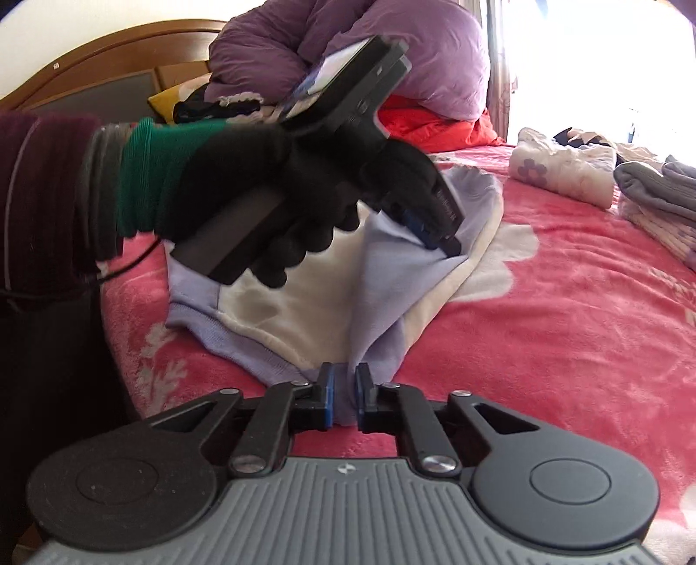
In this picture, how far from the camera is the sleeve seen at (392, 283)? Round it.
~9 inches.

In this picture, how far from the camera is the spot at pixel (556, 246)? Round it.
~12 inches.

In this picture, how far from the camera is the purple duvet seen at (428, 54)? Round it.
~22 inches.

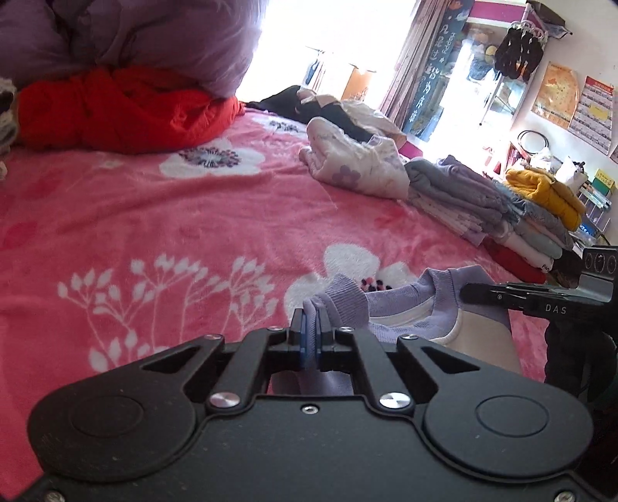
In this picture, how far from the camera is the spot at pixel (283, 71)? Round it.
~117 inches.

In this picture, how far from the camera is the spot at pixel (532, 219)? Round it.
~20 inches.

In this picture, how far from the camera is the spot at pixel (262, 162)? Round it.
~21 inches.

